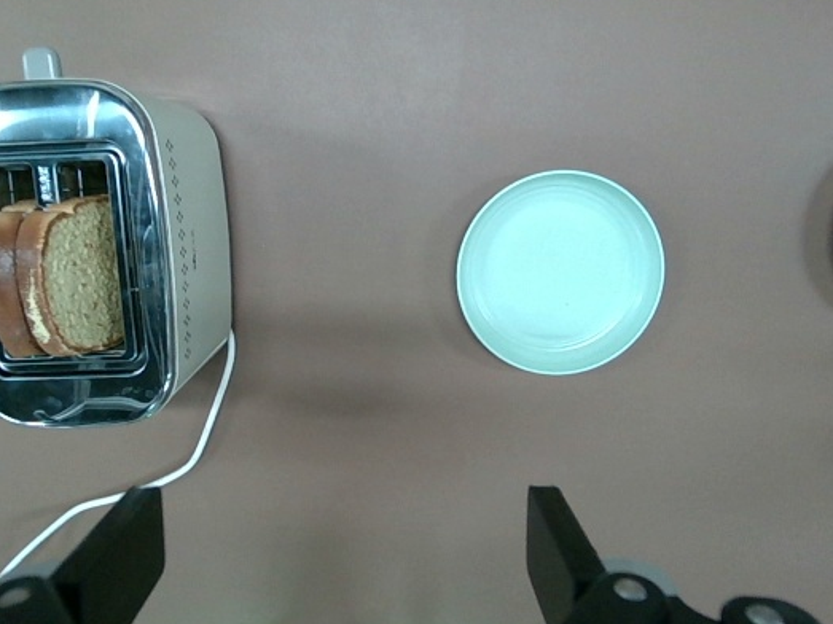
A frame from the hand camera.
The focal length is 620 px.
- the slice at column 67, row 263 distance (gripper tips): 321 mm
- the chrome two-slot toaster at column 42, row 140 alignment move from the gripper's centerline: left 223 mm / up 123 mm
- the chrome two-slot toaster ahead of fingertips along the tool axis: 263 mm
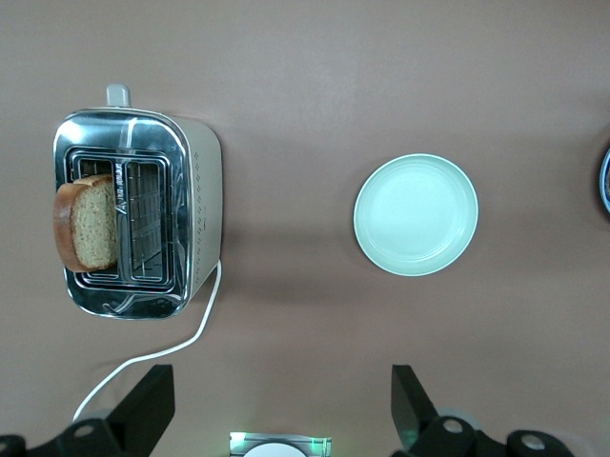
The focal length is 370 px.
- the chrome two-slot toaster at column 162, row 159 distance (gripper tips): 320 mm
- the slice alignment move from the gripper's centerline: left 230 mm / up 64 mm
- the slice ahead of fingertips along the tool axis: 233 mm
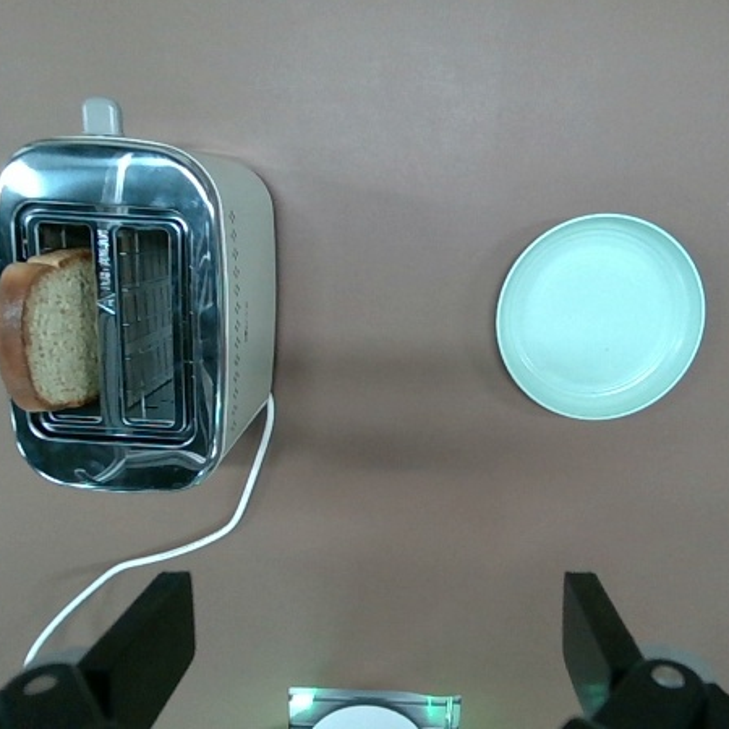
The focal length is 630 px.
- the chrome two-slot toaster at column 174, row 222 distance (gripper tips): 328 mm
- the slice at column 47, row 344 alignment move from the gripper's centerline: left 233 mm / up 43 mm
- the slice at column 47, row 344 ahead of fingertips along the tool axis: 246 mm
